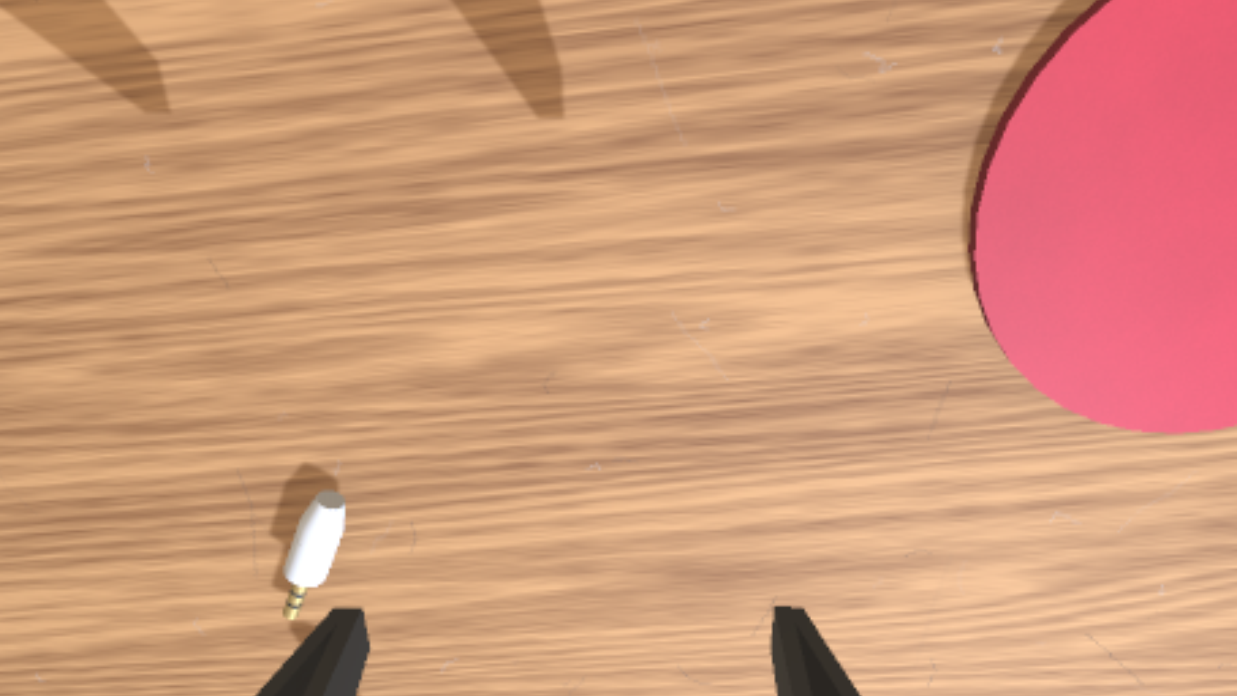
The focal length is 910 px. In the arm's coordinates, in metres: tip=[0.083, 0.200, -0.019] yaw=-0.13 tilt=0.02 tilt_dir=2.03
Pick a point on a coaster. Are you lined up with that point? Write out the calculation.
Coaster: pixel (1211, 180)
Going straight down, the gripper lands at: (595, 396)
Error right in the image ≈ 0.108 m
Error up in the image ≈ 0.046 m
Image right, in the arm's axes = (cos(yaw), sin(yaw)) = (cos(-0.13), sin(-0.13)) = (0.992, -0.130)
Image up, in the arm's axes = (-sin(yaw), cos(yaw)) = (0.130, 0.992)
Move = error right × image right + error up × image up = 0.108 × (0.992, -0.130) + 0.046 × (0.130, 0.992) = (0.113, 0.032) m
Target = tip + move = (0.083, 0.200) + (0.113, 0.032) = (0.196, 0.232) m
Length of the move = √(0.113² + 0.032²) = 0.117 m
Lined up (within 0.02 m)? 0.117 ≥ 0.02, so no
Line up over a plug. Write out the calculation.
Plug: pixel (314, 547)
Going straight down, the gripper lands at: (595, 396)
Error right in the image ≈ -0.059 m
Error up in the image ≈ -0.032 m
Image right, in the arm's axes = (cos(yaw), sin(yaw)) = (cos(-0.13), sin(-0.13)) = (0.992, -0.130)
Image up, in the arm's axes = (-sin(yaw), cos(yaw)) = (0.130, 0.992)
Move = error right × image right + error up × image up = -0.059 × (0.992, -0.130) + (-0.032) × (0.130, 0.992) = (-0.063, -0.024) m
Target = tip + move = (0.083, 0.200) + (-0.063, -0.024) = (0.020, 0.176) m
Length of the move = √((-0.063)² + (-0.024)²) = 0.067 m
Already lined up (within 0.02 m)? 0.067 ≥ 0.02, so no
